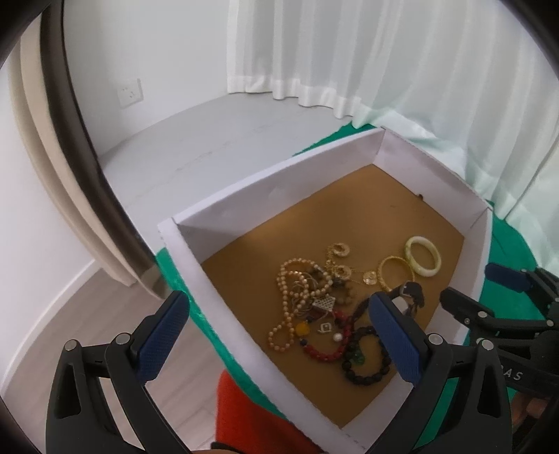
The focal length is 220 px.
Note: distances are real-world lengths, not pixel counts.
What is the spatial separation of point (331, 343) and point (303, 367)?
44 millimetres

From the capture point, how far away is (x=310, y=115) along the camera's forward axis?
0.660m

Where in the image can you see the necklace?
[285,289]

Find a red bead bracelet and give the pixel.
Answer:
(321, 355)

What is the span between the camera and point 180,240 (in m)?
0.194

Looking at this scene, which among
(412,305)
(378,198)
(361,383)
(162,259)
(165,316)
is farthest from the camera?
(378,198)

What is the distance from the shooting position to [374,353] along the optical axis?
21.7 centimetres

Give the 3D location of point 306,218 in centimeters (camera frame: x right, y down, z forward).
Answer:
(4.7, -2.0, 34.6)

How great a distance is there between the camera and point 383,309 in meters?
0.088

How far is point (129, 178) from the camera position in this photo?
430 millimetres

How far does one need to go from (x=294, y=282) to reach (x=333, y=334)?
3.24 inches

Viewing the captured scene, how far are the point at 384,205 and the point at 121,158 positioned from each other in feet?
2.289

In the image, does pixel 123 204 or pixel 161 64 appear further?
pixel 161 64

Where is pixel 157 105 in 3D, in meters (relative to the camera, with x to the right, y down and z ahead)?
(-0.429, -0.448, 0.595)

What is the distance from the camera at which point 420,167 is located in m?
0.372

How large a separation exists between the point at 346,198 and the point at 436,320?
10.31 inches

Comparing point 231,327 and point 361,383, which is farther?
point 361,383

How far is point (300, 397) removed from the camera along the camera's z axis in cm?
11.6

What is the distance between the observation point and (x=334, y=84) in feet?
1.989
